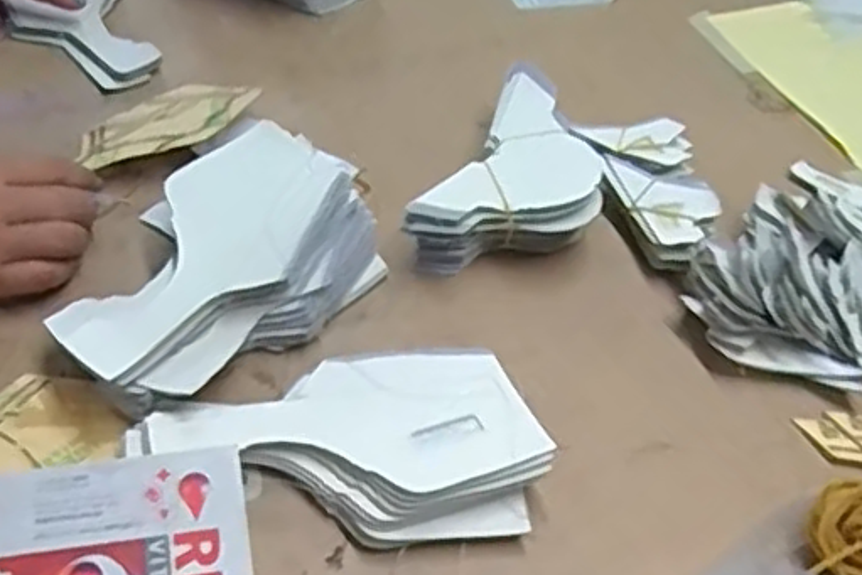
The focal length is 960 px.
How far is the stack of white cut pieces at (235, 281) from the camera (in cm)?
52.3
